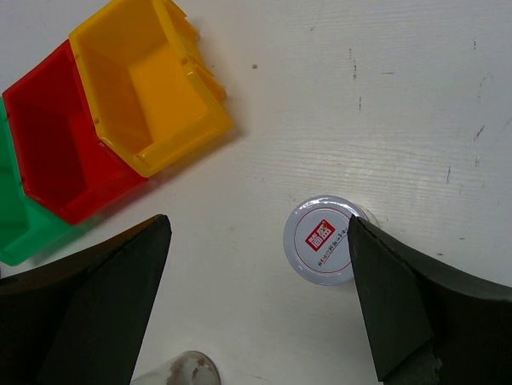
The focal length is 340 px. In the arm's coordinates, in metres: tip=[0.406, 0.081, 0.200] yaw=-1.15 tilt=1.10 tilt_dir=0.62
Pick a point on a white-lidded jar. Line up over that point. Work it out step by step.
White-lidded jar: pixel (317, 226)
Going straight down, the gripper lands at: (311, 230)
Error right in the picture ≈ 0.003 m
Error up in the picture ≈ 0.003 m
Picture right, in the arm's axes = (cos(yaw), sin(yaw)) = (cos(-1.15), sin(-1.15)) = (0.408, -0.913)
Picture up, in the arm's axes = (-sin(yaw), cos(yaw)) = (0.913, 0.408)
Move = error right · picture right + error up · picture up = 0.003 · (0.408, -0.913) + 0.003 · (0.913, 0.408) = (0.004, -0.002) m
New position = tip + move = (0.406, 0.081) + (0.004, -0.002) = (0.410, 0.079) m
Distance to move = √(0.004² + (-0.002)²) = 0.004 m
Lined up to begin with (within 0.02 m)? 0.004 < 0.02, so yes
